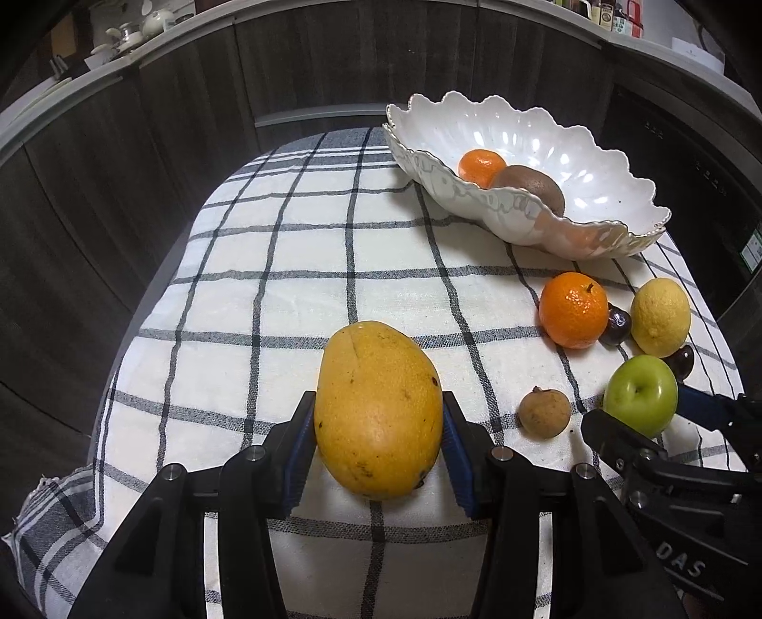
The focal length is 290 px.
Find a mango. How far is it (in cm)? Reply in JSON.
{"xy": [378, 409], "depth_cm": 9.1}
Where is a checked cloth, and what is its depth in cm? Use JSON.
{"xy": [285, 262], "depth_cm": 20.0}
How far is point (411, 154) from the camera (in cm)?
17.2
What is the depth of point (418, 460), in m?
0.085
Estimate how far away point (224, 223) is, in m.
0.235
